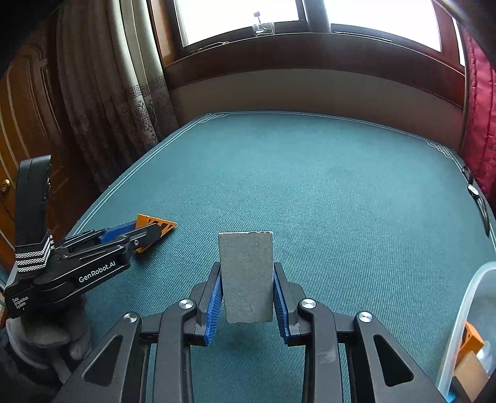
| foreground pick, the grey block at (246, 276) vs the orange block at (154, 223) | The grey block |
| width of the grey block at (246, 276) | 29 millimetres |
